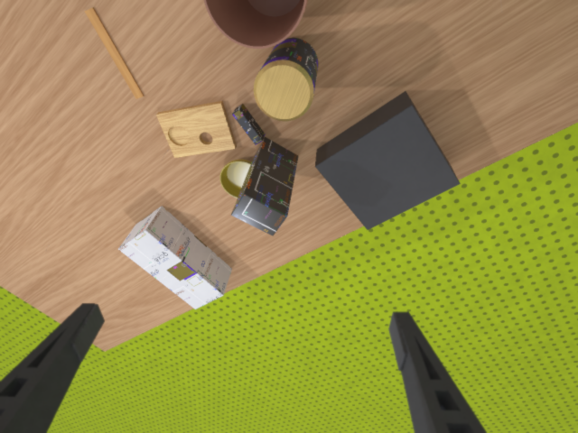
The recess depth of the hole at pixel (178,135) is 0.5 centimeters.
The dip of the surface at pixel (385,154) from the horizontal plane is 0°.
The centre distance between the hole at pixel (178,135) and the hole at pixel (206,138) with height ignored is 4.3 centimeters.
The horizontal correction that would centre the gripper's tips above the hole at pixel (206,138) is 20.6 centimeters.
